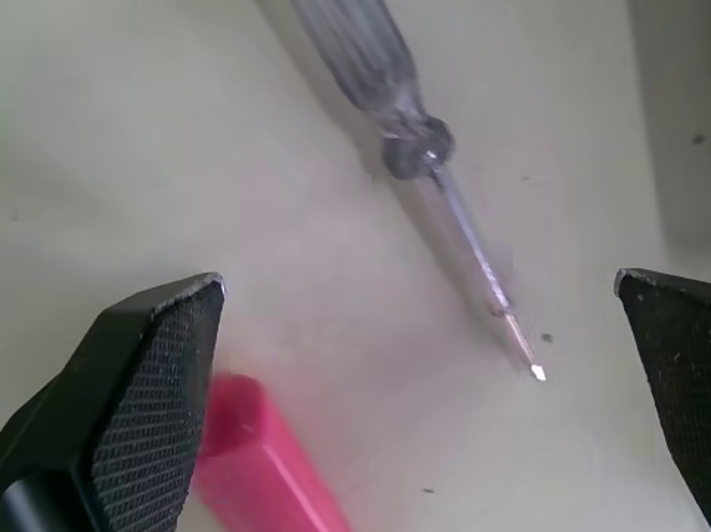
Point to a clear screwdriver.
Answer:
(344, 15)

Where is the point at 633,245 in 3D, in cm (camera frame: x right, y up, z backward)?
(5.8, 0.4, -11.9)

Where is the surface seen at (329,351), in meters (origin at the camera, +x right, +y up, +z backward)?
(-0.005, -0.018, -0.120)

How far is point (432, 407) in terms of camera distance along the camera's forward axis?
132 mm

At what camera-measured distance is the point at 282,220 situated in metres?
0.105

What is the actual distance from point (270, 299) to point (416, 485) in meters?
0.064

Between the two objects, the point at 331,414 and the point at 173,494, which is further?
the point at 331,414

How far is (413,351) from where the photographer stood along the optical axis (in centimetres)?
12.4

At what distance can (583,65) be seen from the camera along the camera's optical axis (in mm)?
100

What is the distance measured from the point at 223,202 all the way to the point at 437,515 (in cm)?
9.7

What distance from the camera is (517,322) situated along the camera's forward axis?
0.124m

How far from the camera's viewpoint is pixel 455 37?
95mm

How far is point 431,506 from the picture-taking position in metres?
0.145

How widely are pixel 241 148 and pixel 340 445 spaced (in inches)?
2.81

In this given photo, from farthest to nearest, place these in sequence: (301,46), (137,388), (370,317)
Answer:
(370,317) → (301,46) → (137,388)

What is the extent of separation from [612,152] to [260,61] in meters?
0.068

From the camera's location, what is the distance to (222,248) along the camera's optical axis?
105 millimetres

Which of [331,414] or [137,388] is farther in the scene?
[331,414]
